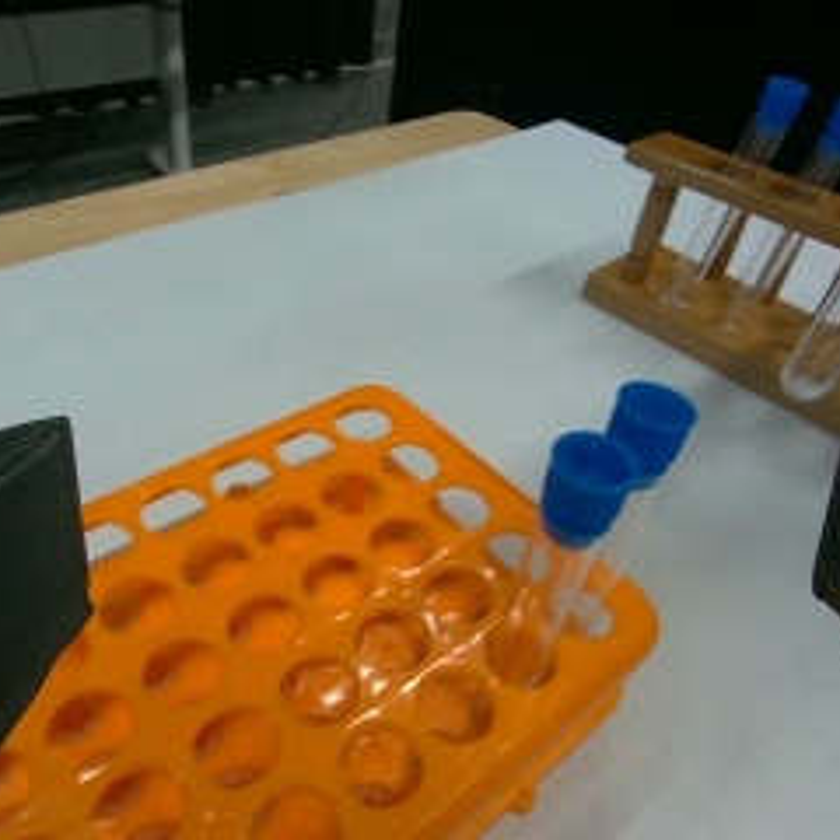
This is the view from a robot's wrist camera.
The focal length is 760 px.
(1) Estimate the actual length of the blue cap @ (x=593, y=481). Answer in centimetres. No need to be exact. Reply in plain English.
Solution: Measured end to end, the blue cap @ (x=593, y=481) is approximately 2 centimetres.
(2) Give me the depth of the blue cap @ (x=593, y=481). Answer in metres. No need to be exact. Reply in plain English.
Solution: The blue cap @ (x=593, y=481) sits 0.14 metres from the camera.
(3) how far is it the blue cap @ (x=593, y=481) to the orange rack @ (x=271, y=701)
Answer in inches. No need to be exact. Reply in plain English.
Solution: The estimated distance from the orange rack @ (x=271, y=701) to the blue cap @ (x=593, y=481) is 3 inches.
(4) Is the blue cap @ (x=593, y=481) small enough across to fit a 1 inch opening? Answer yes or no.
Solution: yes
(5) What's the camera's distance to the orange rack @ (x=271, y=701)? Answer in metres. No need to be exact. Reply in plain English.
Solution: Relative to the camera, the orange rack @ (x=271, y=701) sits at a depth of 0.17 metres.
